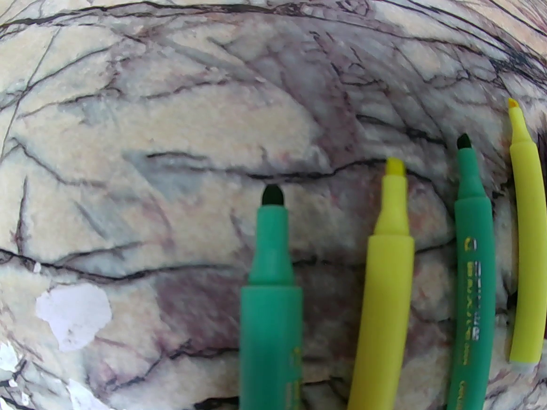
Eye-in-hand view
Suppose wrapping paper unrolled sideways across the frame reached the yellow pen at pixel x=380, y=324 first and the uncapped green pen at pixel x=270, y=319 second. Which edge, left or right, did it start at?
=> right
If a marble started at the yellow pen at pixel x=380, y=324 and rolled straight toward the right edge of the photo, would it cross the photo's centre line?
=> no
